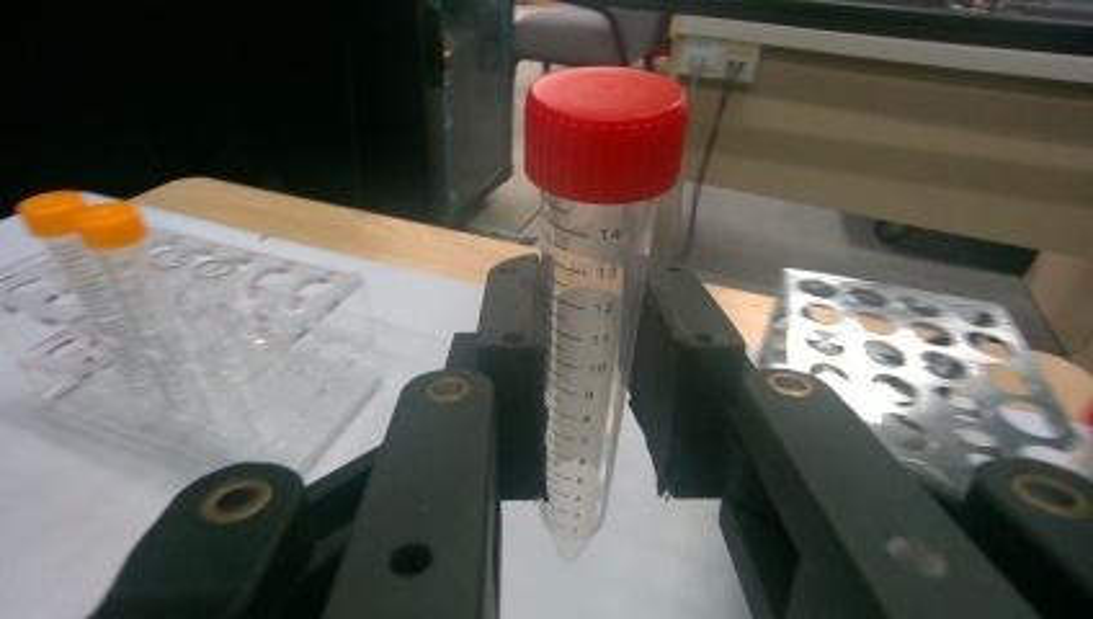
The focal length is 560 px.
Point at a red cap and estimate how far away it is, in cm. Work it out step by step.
Location: (604, 122)
Edges: (527, 135), (684, 135)
Apparent size = 684 - 527 = 157 px
Physical size: about 1.9 cm
Distance from the camera = focal length * physical size / apparent size = 560 * 1.9 / 157 = 6.8 cm
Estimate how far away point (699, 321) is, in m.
0.082
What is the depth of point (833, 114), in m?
1.266
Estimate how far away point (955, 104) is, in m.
1.171
